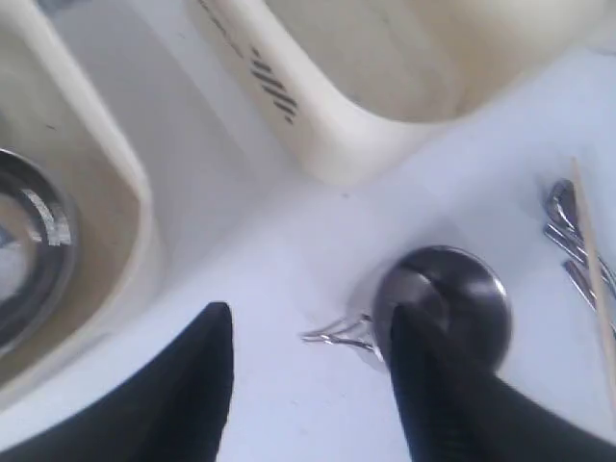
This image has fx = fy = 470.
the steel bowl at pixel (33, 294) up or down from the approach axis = down
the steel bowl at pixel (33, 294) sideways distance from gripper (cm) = left 16.2
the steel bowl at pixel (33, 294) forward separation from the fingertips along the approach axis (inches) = 5.7
